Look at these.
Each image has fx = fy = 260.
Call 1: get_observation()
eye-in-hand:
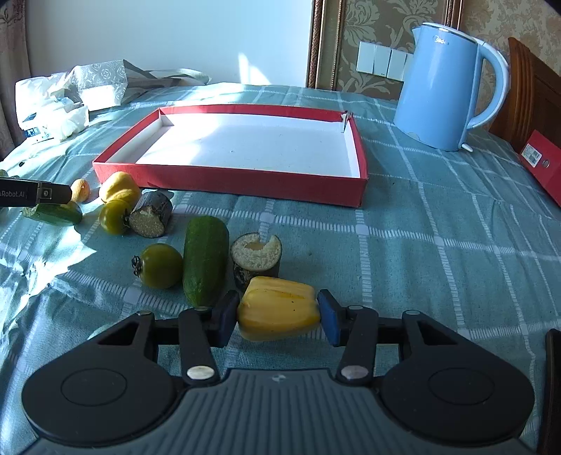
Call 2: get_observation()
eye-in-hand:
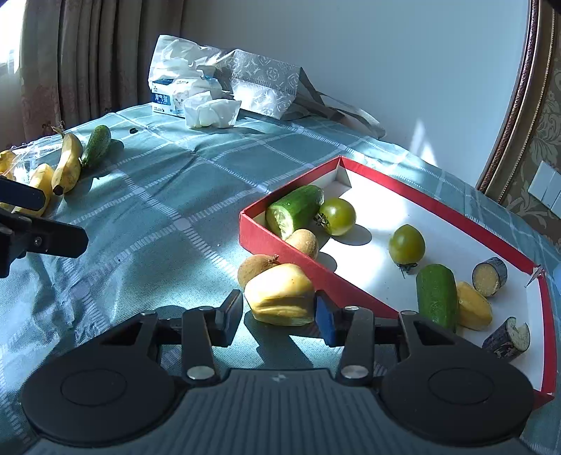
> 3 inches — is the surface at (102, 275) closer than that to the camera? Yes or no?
No.
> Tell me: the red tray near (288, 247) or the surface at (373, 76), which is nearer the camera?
The red tray near (288, 247).
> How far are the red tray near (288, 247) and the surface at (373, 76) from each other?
About 25.9 inches.
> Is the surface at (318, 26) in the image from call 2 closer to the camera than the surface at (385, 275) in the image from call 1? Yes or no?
No.
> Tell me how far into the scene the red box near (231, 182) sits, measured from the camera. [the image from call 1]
About 9.9 inches.
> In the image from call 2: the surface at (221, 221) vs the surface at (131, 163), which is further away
The surface at (131, 163).
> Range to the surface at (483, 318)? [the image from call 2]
About 6.4 inches.
